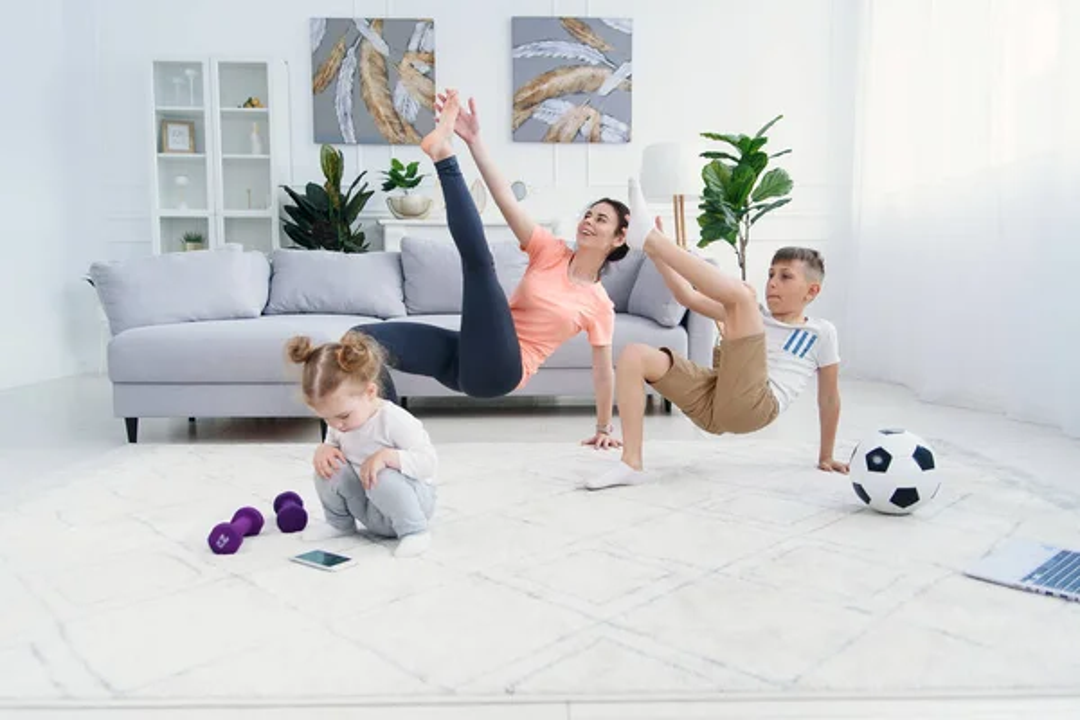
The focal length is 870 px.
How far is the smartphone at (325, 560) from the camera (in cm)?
180.7
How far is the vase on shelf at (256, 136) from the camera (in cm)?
582.0
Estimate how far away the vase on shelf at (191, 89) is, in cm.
575.0
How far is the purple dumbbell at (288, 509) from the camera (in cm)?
204.7
